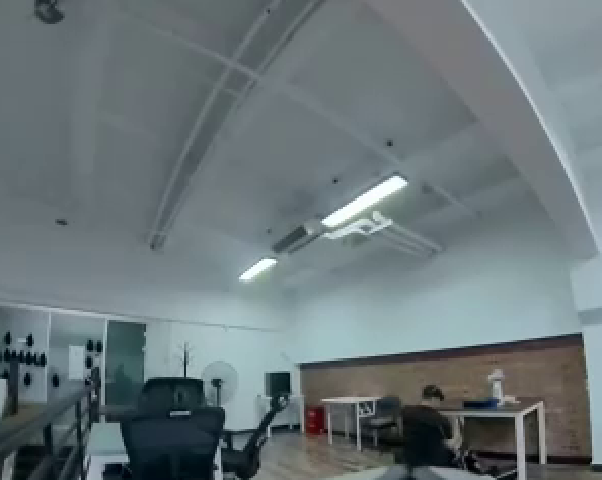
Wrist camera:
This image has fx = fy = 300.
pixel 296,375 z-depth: 5880 millimeters.
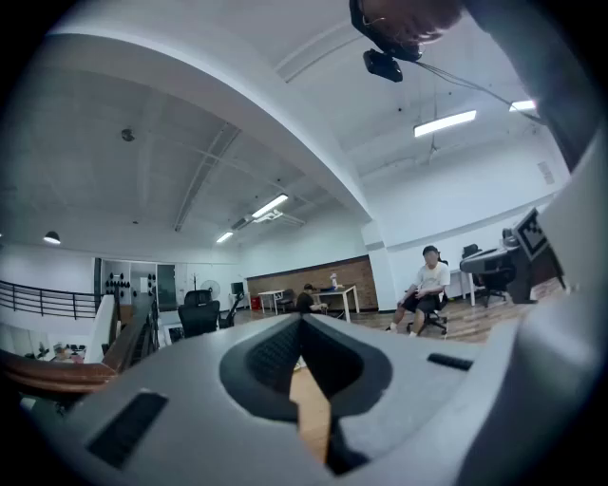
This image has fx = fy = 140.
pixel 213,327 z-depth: 1458 millimeters.
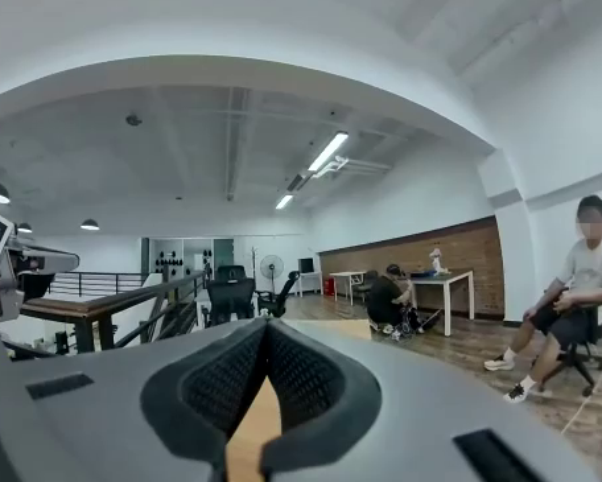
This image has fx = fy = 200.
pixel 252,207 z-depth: 6038 millimeters.
